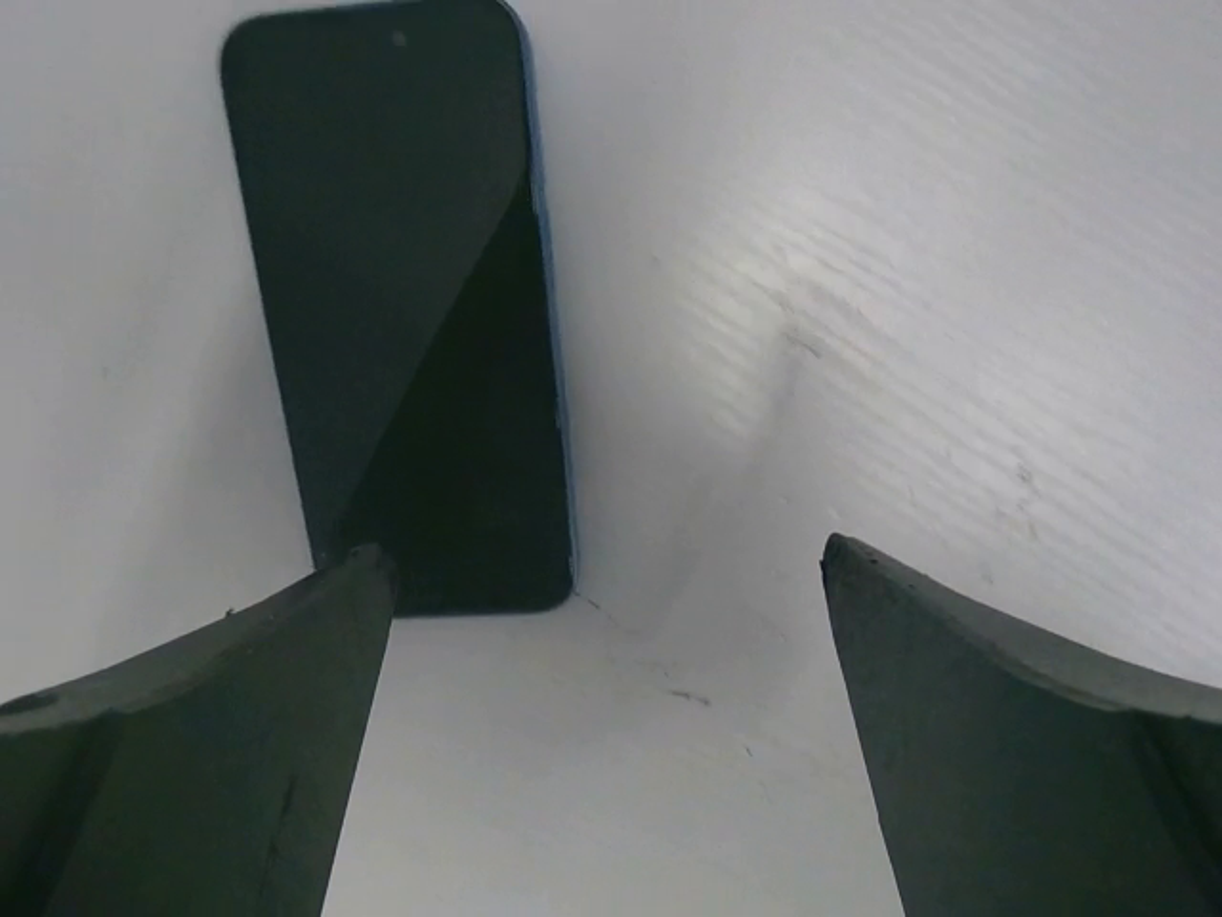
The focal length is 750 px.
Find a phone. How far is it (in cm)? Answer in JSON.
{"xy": [384, 123], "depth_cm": 16.8}
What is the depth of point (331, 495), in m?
0.193
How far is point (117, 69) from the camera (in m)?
0.177
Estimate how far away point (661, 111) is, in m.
0.172
